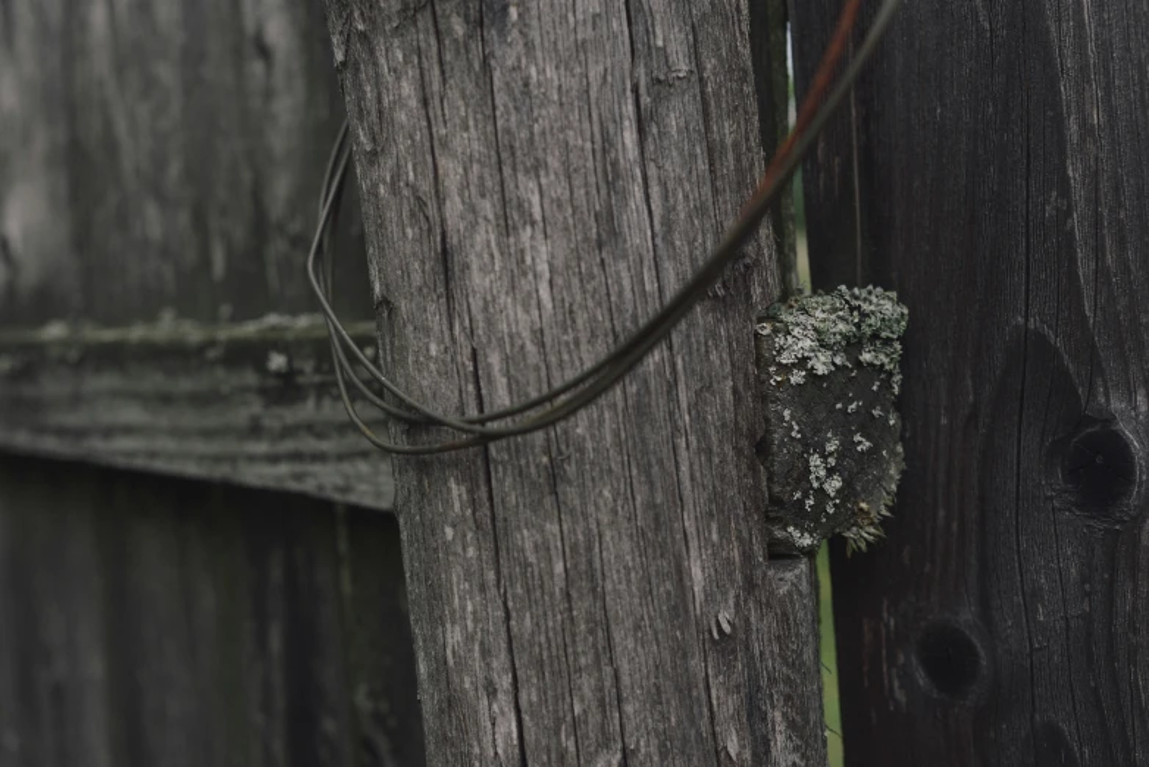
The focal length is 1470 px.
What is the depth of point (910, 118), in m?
0.414
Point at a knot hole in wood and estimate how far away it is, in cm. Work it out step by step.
Position in the image: (1099, 472)
Edges: (1082, 420), (1117, 523)
Apparent size = sqrt((1117 - 1082)^2 + (523 - 420)^2) = 109 px
Real size: about 2.9 cm
Distance = focal length * real size / apparent size = 1470 * 2.9 / 109 = 39.1 cm
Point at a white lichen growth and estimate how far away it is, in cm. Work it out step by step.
Position in the image: (839, 331)
Edges: (758, 331), (905, 323)
Apparent size = sqrt((905 - 758)^2 + (331 - 323)^2) = 147 px
Real size: about 3.9 cm
Distance = focal length * real size / apparent size = 1470 * 3.9 / 147 = 39.0 cm
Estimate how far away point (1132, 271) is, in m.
0.384
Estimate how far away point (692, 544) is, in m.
0.363
